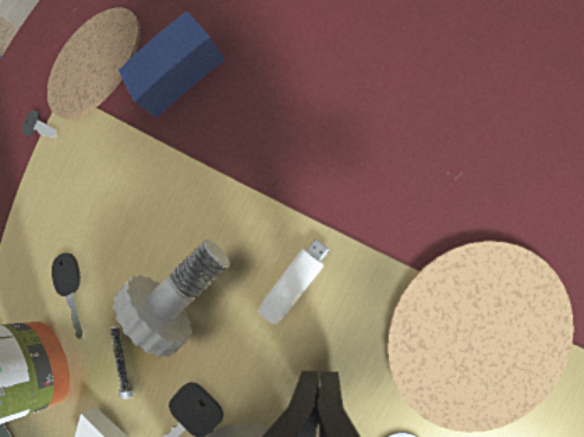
<question>Now find how far the key at pixel (193, 412) is from the bolt at pixel (167, 301). I need it in inches.</question>
<answer>2.6 inches</answer>
<question>What's the distance to the point at (206, 184) from the camera position, in inches?</question>
<answer>6.9 inches</answer>
<question>Let me know the depth of the coaster at pixel (480, 337). I need it in inches.</question>
<answer>5.2 inches</answer>
<question>Can you tell how far the key at pixel (193, 412) is from the camera, in inches?</question>
<answer>6.2 inches</answer>
